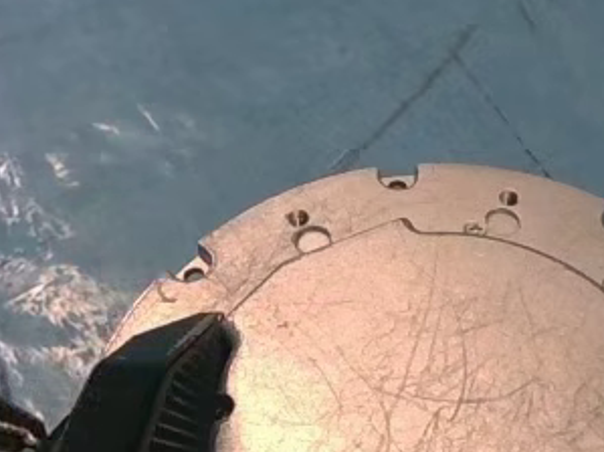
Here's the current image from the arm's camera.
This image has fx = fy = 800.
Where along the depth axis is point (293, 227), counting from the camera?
Approx. 0.118 metres
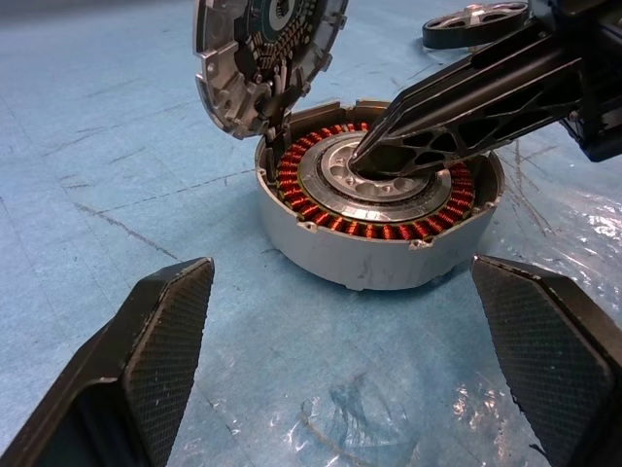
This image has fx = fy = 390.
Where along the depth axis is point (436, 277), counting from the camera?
Approx. 0.146 metres
